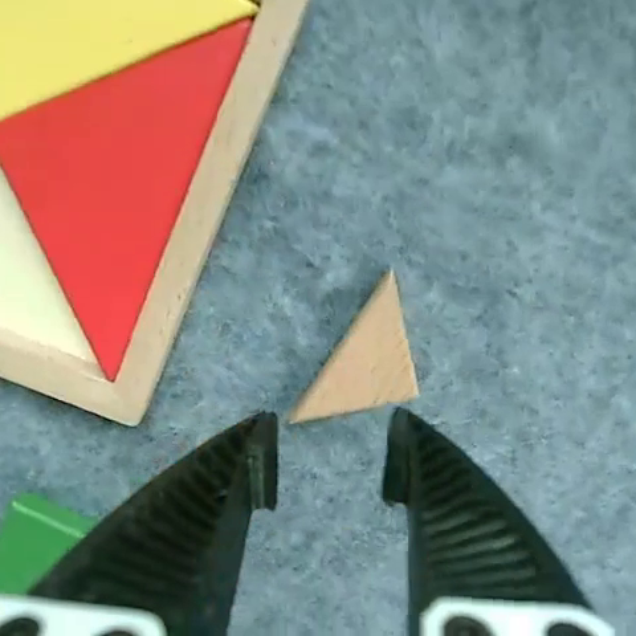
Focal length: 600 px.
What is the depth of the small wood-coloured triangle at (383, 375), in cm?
15.3
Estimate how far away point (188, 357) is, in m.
0.163
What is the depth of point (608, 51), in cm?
14.8
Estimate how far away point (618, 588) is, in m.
0.177
